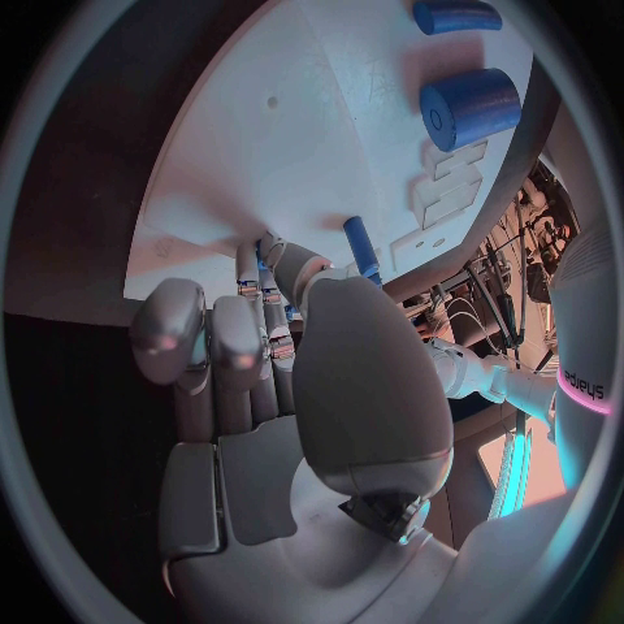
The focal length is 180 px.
[request] What's the camera depth reading for the peg at [362, 246]?
[reply] approximately 4.9 inches
[request] What's the camera depth reading for the point at [216, 194]?
[reply] approximately 3.5 inches
[request] What's the camera depth reading for the point at [221, 260]?
[reply] approximately 6.0 inches
[request] What's the camera depth reading for the point at [352, 151]?
[reply] approximately 3.5 inches
[request] What's the camera depth reading for the point at [183, 268]?
[reply] approximately 5.5 inches
[request] What's the camera depth reading for the point at [320, 241]?
[reply] approximately 6.6 inches
